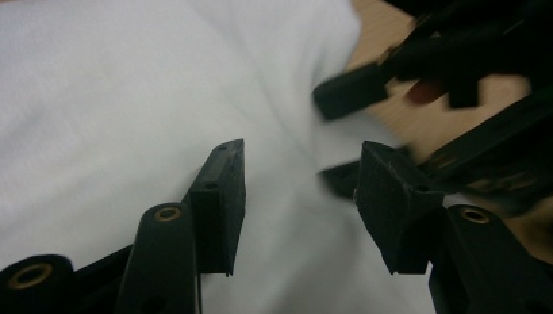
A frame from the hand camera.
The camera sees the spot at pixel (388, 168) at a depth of 3 in.
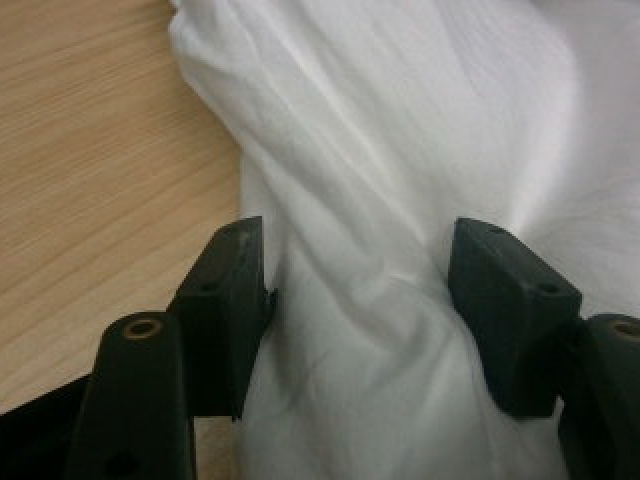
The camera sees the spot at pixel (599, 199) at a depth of 4 in.
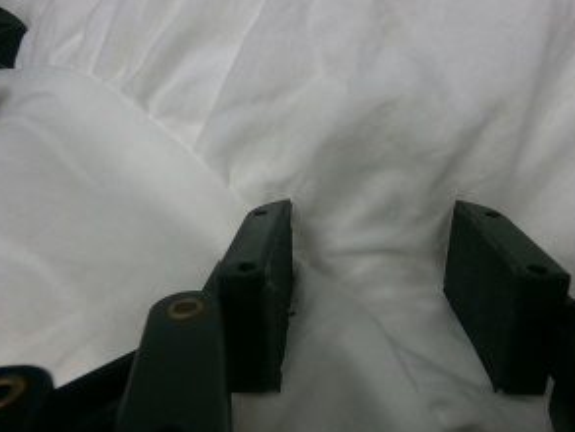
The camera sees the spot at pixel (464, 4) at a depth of 5 in.
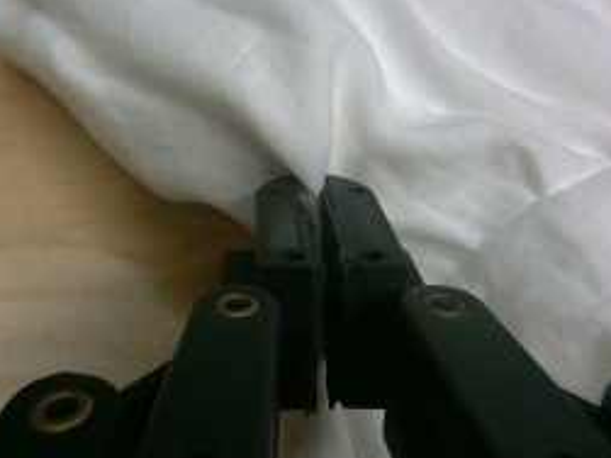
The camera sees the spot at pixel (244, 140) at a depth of 5 in.
